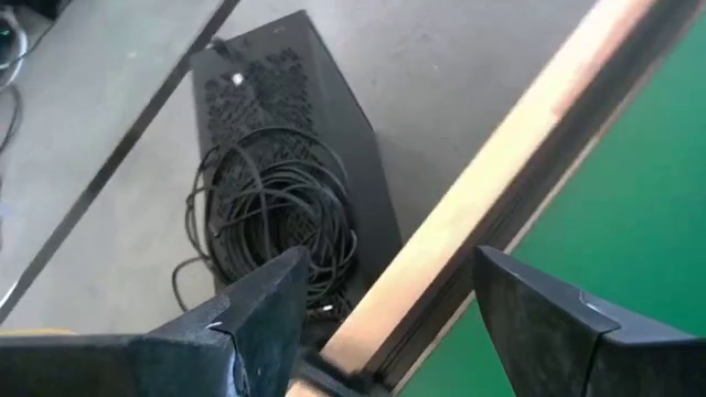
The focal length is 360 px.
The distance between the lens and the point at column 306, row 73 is 60 cm.
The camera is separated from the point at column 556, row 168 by 19 cm.
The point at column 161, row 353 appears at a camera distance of 4 cm.
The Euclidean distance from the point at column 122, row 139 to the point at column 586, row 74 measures 170 cm.
